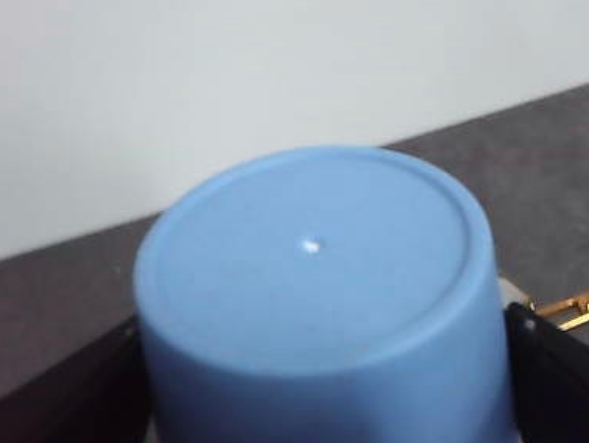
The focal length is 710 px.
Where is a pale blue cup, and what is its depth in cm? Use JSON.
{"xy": [317, 290], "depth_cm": 9.8}
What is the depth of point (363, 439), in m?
0.09
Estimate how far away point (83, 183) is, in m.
0.67
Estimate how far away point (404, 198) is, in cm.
11.1
